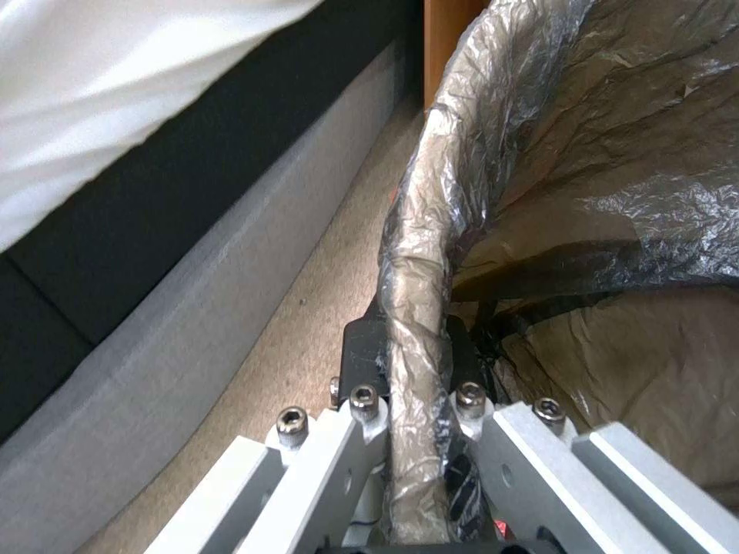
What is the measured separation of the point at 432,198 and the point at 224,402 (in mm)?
463

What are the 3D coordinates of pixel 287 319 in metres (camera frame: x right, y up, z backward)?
(-0.122, -0.046, -0.570)

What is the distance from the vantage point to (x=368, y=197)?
70.2 cm

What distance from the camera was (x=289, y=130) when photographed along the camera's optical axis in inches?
18.48

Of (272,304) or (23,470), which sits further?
(272,304)

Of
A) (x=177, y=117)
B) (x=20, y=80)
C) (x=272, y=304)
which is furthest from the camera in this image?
(x=272, y=304)

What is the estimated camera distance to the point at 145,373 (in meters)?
0.382

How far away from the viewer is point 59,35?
0.813 ft

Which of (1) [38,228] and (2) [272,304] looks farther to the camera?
(2) [272,304]

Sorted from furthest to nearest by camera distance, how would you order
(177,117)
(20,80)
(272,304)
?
1. (272,304)
2. (177,117)
3. (20,80)

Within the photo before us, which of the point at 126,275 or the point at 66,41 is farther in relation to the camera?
the point at 126,275

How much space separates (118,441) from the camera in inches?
15.07

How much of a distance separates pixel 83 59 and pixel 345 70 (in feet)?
1.096

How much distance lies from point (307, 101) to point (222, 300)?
21.7 centimetres

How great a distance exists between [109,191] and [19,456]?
0.607 ft

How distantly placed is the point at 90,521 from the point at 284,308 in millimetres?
293

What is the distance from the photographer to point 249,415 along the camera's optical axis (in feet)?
1.637

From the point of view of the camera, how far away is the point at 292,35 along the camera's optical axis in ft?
1.421

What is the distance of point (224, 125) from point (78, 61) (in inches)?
5.64

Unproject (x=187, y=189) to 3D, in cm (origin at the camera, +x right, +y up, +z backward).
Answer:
(-18.5, 6.9, -38.3)

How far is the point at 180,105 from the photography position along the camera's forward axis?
33.9cm

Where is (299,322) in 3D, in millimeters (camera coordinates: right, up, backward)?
(-104, -49, -569)

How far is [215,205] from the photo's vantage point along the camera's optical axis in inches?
16.14
